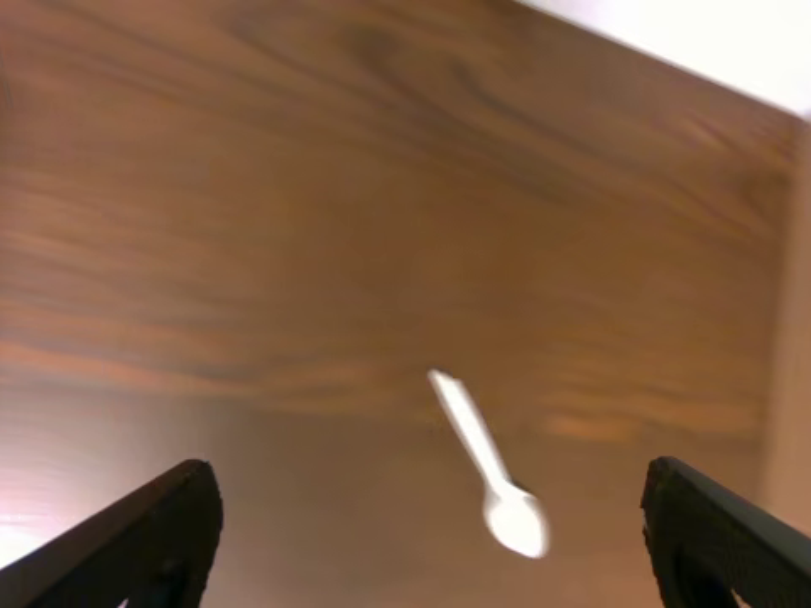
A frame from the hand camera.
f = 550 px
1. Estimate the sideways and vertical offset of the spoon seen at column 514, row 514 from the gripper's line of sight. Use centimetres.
7.4 centimetres to the right / 26.9 centimetres down.
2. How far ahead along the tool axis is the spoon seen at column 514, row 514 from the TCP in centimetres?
26.0 centimetres.
